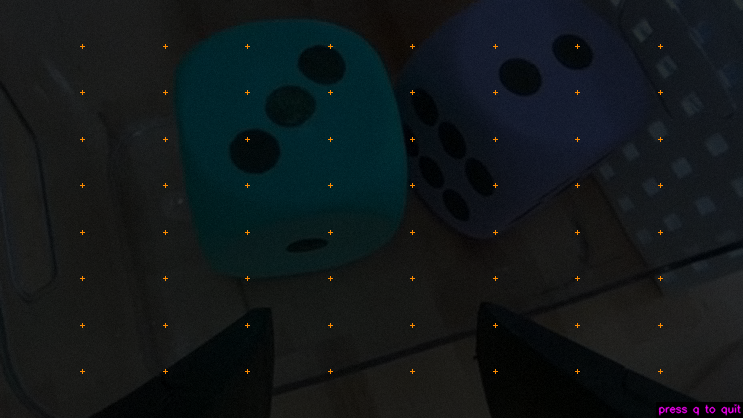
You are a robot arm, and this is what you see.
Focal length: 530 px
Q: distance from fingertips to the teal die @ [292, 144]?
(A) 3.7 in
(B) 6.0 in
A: A
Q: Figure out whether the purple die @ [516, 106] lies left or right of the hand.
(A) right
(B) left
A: A
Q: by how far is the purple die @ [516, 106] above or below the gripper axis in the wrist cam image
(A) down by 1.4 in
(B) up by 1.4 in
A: B
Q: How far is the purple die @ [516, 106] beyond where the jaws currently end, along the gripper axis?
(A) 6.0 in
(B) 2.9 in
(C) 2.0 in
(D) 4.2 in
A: D
